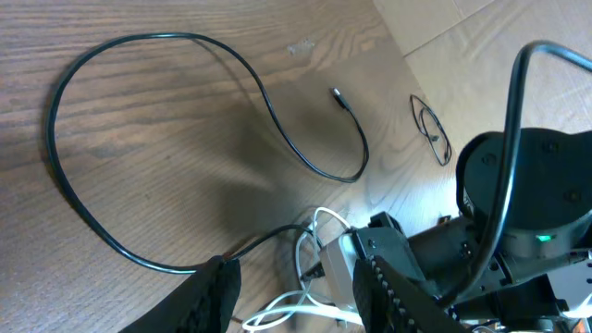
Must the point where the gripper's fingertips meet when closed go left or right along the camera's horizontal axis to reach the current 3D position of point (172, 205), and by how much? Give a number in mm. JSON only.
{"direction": "left", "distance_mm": 100}

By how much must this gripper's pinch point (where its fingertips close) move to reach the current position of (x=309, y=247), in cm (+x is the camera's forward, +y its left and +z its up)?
(23.8, -1.3, -5.5)

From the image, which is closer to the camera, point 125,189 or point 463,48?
point 125,189

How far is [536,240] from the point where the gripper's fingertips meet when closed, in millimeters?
126

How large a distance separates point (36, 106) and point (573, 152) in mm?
315

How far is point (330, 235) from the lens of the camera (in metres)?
0.37

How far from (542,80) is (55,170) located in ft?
3.15

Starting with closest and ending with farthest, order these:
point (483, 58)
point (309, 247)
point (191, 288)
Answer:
point (191, 288) → point (309, 247) → point (483, 58)

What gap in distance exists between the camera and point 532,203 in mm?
143

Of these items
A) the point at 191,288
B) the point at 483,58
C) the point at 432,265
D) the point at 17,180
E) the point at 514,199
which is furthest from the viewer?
the point at 483,58

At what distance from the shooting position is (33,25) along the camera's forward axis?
214mm

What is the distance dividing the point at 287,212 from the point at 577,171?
9.44 inches

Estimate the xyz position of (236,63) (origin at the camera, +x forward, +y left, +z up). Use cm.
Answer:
(35.2, 7.3, 12.1)

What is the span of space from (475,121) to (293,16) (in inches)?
25.03

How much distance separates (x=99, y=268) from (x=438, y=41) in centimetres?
89.9

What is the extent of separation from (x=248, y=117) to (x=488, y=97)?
75.2 centimetres

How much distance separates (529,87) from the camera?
0.76 meters

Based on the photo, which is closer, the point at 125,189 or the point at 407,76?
the point at 125,189

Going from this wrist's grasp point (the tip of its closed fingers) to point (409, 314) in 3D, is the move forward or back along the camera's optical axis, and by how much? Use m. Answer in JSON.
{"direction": "back", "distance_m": 0.033}

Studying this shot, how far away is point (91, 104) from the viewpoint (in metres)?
0.22

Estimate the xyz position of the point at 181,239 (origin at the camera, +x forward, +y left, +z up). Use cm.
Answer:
(23.6, 9.2, -5.7)

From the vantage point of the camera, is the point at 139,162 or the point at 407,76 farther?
the point at 407,76

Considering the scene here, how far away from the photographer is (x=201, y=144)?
0.28 metres

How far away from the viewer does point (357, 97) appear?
553 mm

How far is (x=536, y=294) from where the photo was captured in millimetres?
361

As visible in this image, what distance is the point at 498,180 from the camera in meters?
0.14

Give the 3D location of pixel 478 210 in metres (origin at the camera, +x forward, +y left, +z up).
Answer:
(0.158, -0.095, -0.023)
